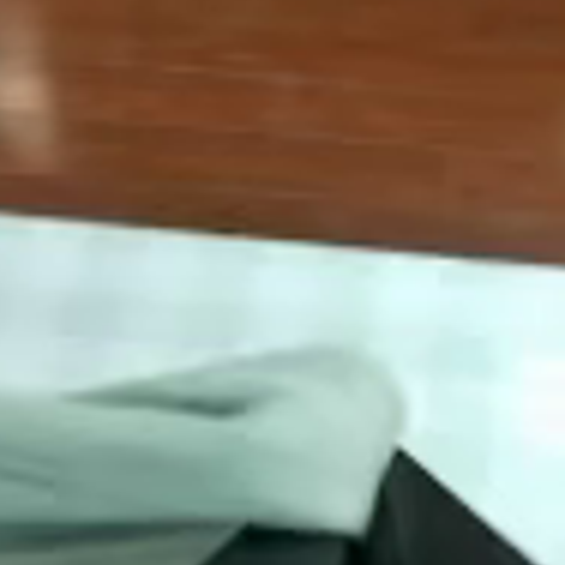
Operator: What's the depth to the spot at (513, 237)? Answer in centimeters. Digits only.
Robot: 78.3
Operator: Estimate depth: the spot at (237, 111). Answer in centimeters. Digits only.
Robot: 84.2
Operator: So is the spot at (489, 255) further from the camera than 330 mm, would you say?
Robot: Yes
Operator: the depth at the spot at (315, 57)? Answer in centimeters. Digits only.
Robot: 87.4
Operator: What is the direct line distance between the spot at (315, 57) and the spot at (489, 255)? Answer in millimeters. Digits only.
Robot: 183
